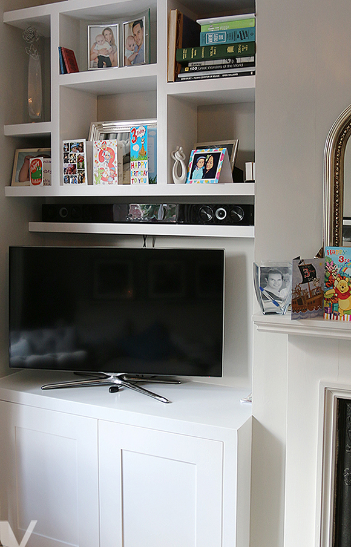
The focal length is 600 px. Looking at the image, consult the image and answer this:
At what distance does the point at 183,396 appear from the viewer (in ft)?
8.03

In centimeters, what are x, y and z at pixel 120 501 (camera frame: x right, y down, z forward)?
(-22, 88, 234)

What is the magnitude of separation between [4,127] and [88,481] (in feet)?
5.11

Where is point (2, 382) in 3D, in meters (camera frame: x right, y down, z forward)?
(-0.76, 0.48, 2.63)

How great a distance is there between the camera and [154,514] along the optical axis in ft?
7.49

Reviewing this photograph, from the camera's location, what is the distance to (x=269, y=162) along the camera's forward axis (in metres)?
2.07

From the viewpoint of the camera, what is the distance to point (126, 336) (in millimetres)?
2491

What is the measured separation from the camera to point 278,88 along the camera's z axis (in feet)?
6.65

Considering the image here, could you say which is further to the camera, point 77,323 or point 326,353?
point 77,323

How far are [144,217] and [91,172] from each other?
1.01 feet

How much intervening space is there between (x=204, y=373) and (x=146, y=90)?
126cm

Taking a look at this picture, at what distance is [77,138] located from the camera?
265cm

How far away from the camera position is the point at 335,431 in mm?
2002

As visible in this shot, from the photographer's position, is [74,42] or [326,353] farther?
[74,42]

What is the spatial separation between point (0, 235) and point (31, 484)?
3.56 ft

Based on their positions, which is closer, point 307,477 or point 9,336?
point 307,477

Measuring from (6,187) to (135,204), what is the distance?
0.62 metres

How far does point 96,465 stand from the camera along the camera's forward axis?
93.7 inches

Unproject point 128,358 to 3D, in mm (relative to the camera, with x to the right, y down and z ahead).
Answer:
(-197, 355, 2505)

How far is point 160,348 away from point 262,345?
1.49 ft

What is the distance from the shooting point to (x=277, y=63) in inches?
79.5
